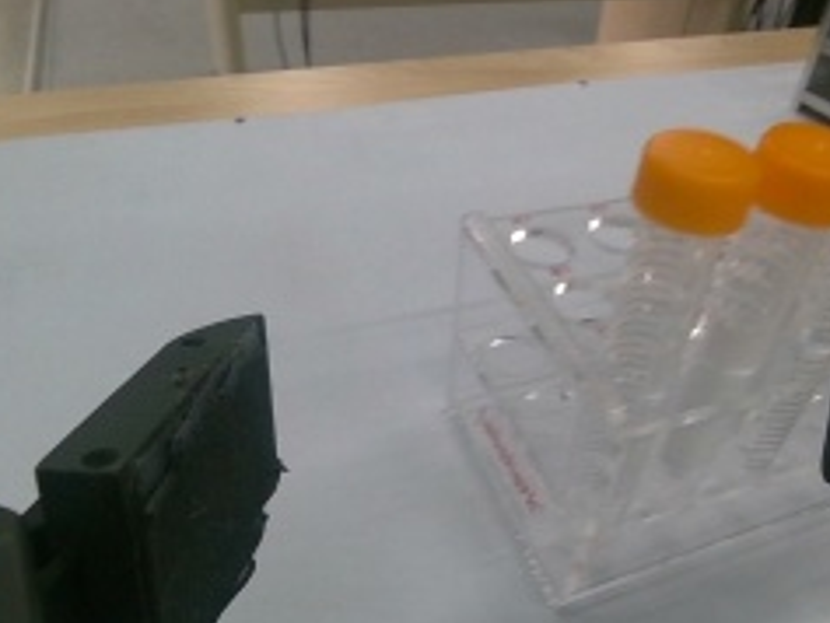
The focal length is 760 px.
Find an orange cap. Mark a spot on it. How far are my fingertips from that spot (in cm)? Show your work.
Where the fingertips would meet: at (539, 363), depth ≈ 11.2 cm
Orange cap: at (698, 166), depth ≈ 13.0 cm
Ahead = object depth − fingertip depth = 13.0 − 11.2 = 1.8 cm
Right of the fingertips ≈ 2.9 cm
Down from the fingertips ≈ -3.3 cm
Straight-line distance = √(ahead² + right² + down²) = √(1.8² + 2.9² + (-3.3)²) = 4.7 cm
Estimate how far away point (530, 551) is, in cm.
20.9
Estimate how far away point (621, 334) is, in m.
0.156
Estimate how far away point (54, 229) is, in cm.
30.3
